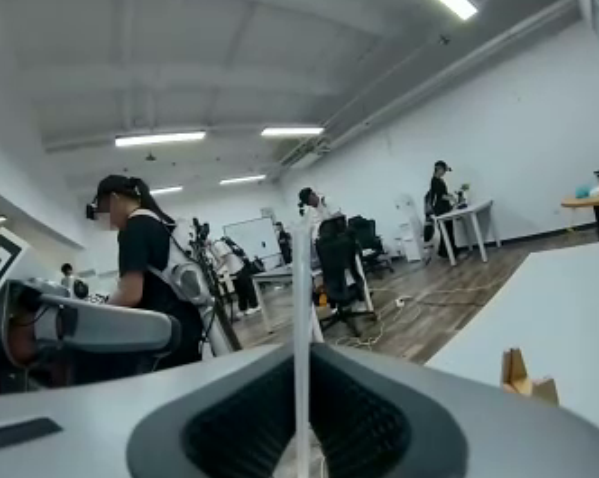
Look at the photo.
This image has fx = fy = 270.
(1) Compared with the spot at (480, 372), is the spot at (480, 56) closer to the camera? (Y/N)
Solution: N
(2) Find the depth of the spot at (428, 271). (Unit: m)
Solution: 4.09
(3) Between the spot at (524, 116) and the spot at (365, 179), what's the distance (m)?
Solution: 3.46
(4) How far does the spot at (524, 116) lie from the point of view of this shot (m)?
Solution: 3.05
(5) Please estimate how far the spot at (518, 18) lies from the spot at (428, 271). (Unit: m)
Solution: 3.95
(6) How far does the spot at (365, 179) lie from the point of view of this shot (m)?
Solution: 5.97
